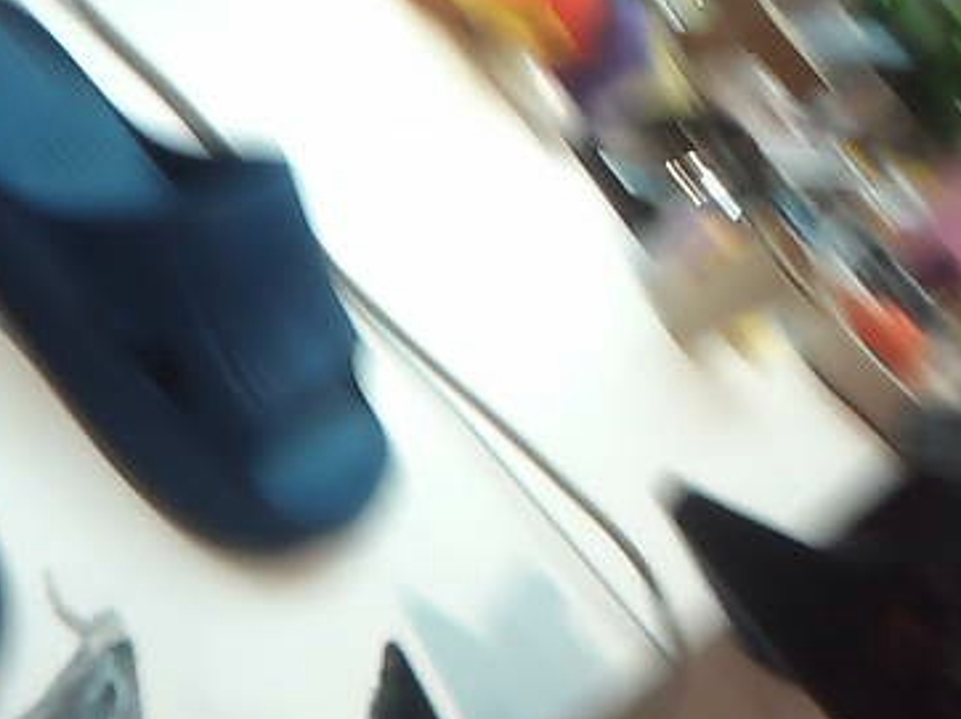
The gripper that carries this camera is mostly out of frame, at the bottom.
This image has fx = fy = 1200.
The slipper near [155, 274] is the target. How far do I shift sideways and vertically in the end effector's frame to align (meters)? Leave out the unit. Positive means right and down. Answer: (-0.065, 0.135)
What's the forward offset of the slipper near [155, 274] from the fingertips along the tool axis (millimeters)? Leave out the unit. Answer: 274
